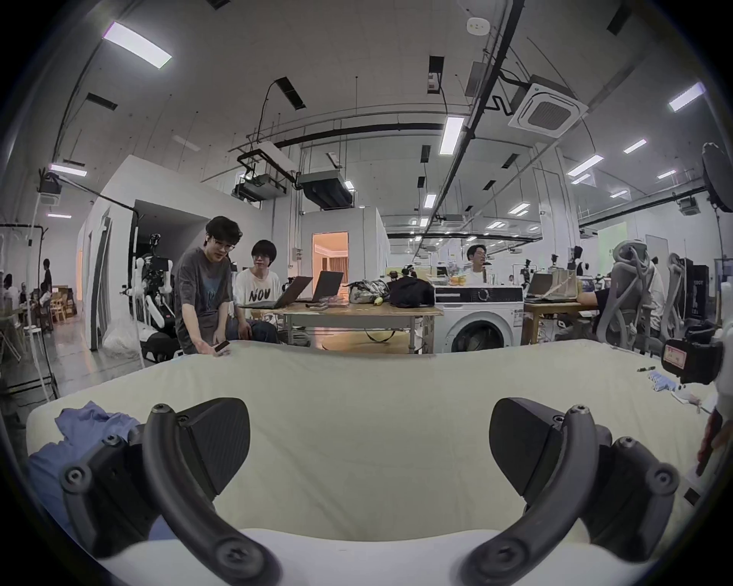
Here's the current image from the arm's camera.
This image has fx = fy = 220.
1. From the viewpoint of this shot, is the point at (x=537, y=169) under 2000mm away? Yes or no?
No
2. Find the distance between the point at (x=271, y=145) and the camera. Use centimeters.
About 311.9cm
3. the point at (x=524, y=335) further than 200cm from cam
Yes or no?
No
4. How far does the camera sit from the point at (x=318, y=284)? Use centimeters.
About 135.2cm
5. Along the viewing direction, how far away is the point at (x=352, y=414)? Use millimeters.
About 440mm
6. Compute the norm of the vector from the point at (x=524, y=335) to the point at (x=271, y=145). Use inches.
About 177.1in
